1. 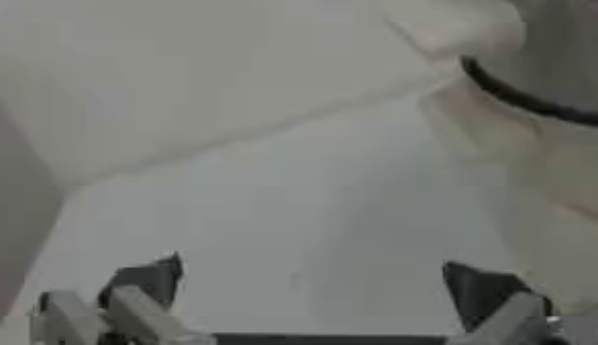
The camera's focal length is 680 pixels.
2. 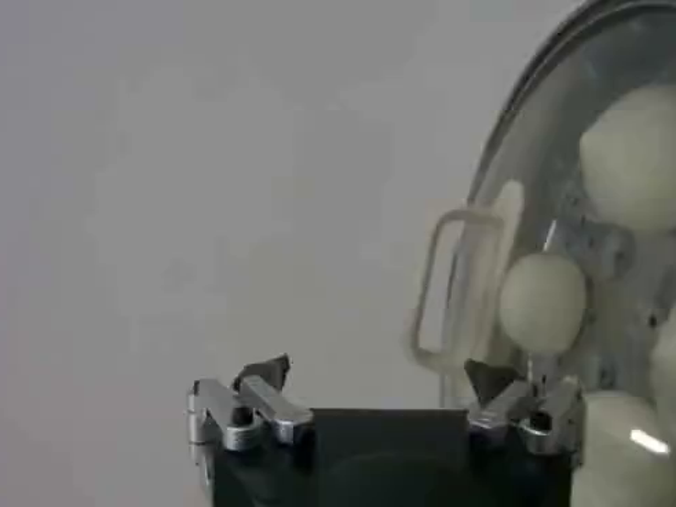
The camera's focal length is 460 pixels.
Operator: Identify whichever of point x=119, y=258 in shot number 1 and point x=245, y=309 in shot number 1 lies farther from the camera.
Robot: Point x=119, y=258 in shot number 1.
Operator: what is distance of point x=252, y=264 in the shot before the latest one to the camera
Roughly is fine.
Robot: 54 centimeters.
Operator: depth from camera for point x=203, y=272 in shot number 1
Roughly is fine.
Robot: 55 centimeters.
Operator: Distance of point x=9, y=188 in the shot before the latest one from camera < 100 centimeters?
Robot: Yep.
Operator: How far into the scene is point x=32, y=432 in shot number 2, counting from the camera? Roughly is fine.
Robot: 61 centimeters.
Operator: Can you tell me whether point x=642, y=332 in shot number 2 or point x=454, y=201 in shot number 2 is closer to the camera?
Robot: Point x=642, y=332 in shot number 2.
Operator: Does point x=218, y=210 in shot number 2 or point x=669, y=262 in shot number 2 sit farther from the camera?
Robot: Point x=218, y=210 in shot number 2.
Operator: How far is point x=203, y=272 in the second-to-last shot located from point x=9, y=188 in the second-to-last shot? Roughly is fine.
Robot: 36 centimeters.
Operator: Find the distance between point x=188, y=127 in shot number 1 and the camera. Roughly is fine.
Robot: 76 centimeters.
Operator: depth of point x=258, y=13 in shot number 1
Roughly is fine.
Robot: 70 centimeters.
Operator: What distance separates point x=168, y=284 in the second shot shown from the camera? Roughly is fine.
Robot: 60 centimeters.
